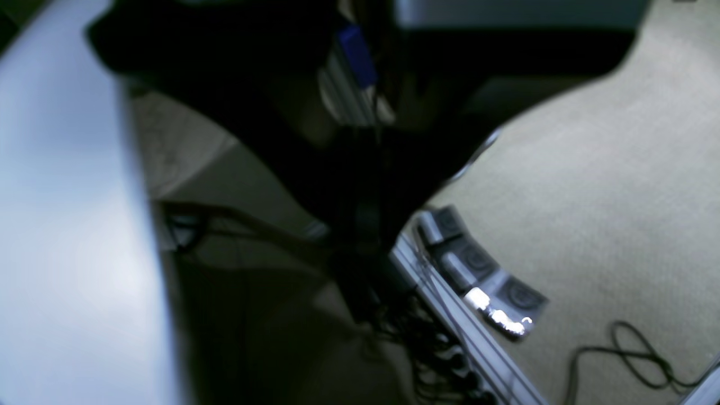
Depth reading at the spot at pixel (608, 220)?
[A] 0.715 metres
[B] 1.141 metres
[A] 0.715 metres
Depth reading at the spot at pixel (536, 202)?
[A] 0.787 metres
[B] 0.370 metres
[A] 0.787 metres
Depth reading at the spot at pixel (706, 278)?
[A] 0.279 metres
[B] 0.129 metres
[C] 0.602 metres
[C] 0.602 metres
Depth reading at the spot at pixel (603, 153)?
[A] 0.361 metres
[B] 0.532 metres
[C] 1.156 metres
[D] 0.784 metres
[D] 0.784 metres
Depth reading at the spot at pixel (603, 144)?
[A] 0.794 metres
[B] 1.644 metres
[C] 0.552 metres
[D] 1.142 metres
[A] 0.794 metres
